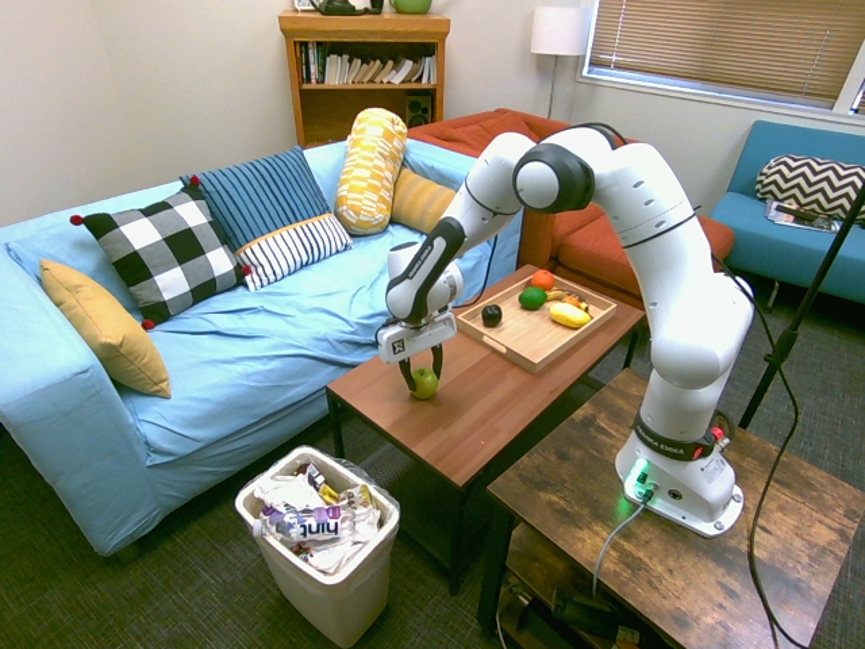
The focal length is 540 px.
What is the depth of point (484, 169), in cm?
90.4
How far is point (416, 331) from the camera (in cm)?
123.2
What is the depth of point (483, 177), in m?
0.907
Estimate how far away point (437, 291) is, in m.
1.073
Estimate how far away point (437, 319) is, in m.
1.239
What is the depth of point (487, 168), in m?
0.898
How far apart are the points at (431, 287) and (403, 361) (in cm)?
27.7
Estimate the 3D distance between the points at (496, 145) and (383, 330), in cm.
48.6
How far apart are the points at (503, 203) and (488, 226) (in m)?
0.052
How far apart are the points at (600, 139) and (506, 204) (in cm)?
17.9
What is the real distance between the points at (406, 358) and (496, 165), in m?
0.520
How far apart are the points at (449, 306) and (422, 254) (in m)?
0.270
